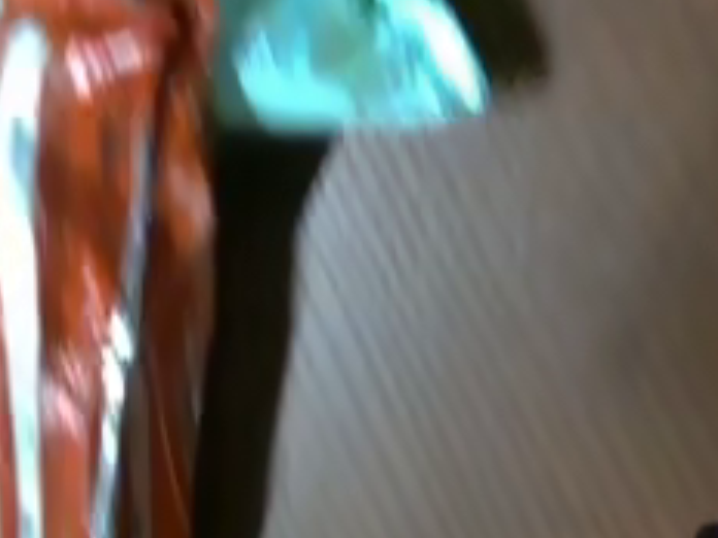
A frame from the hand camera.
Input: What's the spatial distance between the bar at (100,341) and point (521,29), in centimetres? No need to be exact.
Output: About 9 centimetres.
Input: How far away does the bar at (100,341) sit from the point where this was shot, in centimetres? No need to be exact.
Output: About 18 centimetres.
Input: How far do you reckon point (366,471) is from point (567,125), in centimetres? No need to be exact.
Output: About 8 centimetres.
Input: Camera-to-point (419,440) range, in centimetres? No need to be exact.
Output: About 20 centimetres.
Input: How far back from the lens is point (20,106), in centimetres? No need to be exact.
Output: About 17 centimetres.
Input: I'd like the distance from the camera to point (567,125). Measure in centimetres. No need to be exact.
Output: About 18 centimetres.
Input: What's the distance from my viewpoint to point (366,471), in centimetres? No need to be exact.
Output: About 20 centimetres.
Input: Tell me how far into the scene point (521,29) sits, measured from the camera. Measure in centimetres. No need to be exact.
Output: About 18 centimetres.
